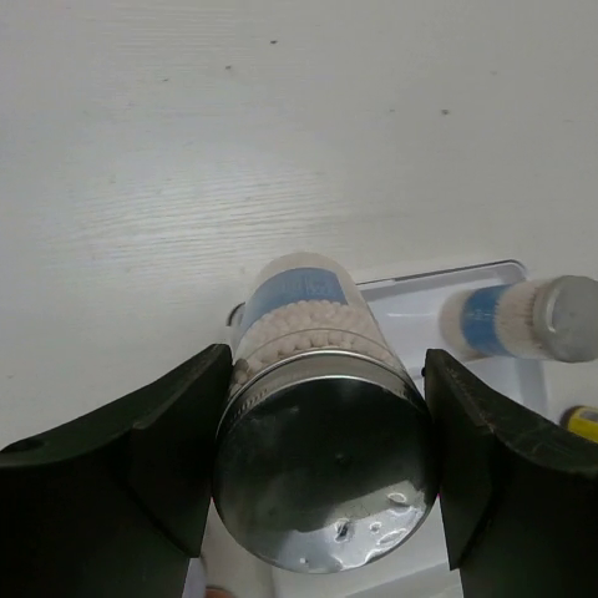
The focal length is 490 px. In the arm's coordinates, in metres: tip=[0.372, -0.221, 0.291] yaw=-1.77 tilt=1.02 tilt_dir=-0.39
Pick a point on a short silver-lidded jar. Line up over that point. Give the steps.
Short silver-lidded jar: pixel (325, 467)
Going straight down, the gripper lands at: (328, 358)
Gap right in the image ≈ -0.008 m
Gap up in the image ≈ -0.026 m
Image right, in the arm's axes = (cos(yaw), sin(yaw)) = (cos(-1.77), sin(-1.77)) = (-0.198, -0.980)
Image up, in the arm's axes = (-sin(yaw), cos(yaw)) = (0.980, -0.198)
Move = gap right · image right + gap up · image up = -0.008 · (-0.198, -0.980) + (-0.026) · (0.980, -0.198) = (-0.024, 0.013) m
Goal = tip + move = (0.372, -0.221) + (-0.024, 0.013) = (0.348, -0.208) m
Distance to move = √((-0.024)² + 0.013²) = 0.027 m
Already lined up (within 0.02 m)? 0.027 ≥ 0.02, so no
